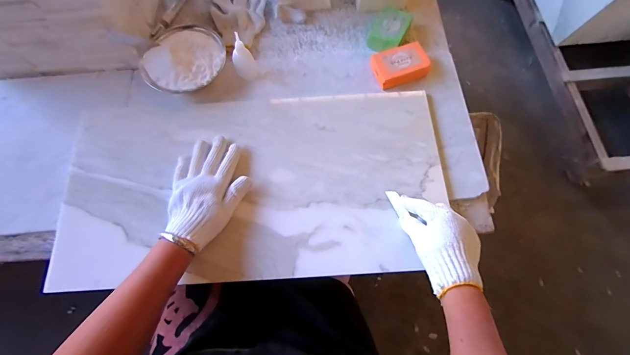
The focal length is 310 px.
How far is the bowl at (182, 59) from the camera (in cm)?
57.1
